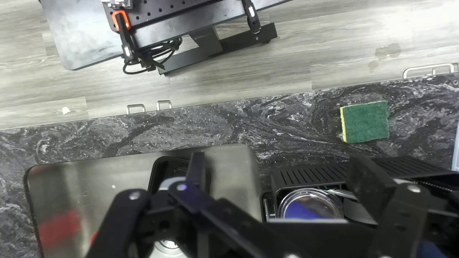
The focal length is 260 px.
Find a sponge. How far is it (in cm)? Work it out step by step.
Position in the image: (365, 122)
Edge pixels: (363, 103), (368, 141)
Span in the image = √((368 - 363)² + (141 - 103)²) = 38 px
Real span ≈ 7.3 cm
Depth = focal length × real span / span in the image = 260 × 7.3 / 38 = 49.9 cm
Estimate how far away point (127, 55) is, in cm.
53.8
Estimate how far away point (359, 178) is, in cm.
14.7
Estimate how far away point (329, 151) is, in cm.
52.4
